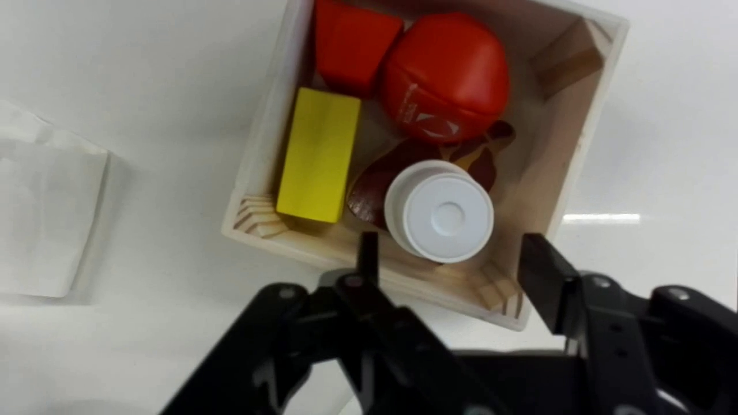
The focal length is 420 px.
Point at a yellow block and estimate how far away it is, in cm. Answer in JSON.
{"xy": [318, 155], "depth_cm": 20.0}
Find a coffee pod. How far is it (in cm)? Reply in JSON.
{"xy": [449, 215], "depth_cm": 17.3}
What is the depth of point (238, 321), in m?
0.10
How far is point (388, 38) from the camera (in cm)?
18.7
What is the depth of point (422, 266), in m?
0.22
